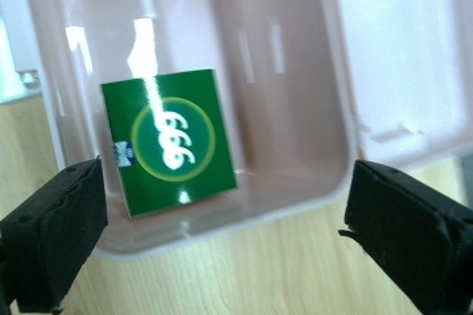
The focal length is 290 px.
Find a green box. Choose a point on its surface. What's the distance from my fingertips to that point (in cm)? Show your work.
Where the fingertips would meet: pixel (222, 171), depth ≈ 11.2 cm
Green box: pixel (171, 151), depth ≈ 18.6 cm
Ahead = object depth - fingertip depth = 18.6 - 11.2 = 7.4 cm
Right of the fingertips ≈ -2.7 cm
Down from the fingertips ≈ -0.8 cm
Total distance = sqrt(ahead^2 + right^2 + down^2) = sqrt(7.4^2 + (-2.7)^2 + (-0.8)^2) = 7.9 cm
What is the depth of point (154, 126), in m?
0.183
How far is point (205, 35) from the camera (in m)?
0.268
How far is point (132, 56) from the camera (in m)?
0.252
